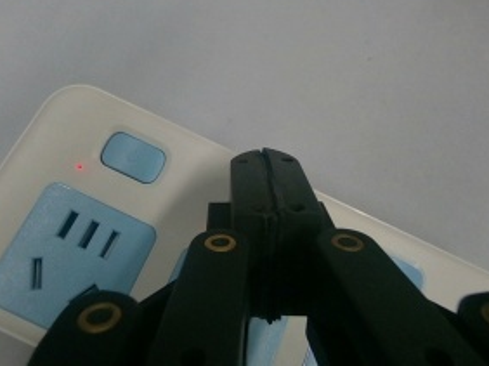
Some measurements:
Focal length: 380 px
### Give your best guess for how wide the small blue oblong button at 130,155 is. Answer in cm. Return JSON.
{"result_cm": 1.2}

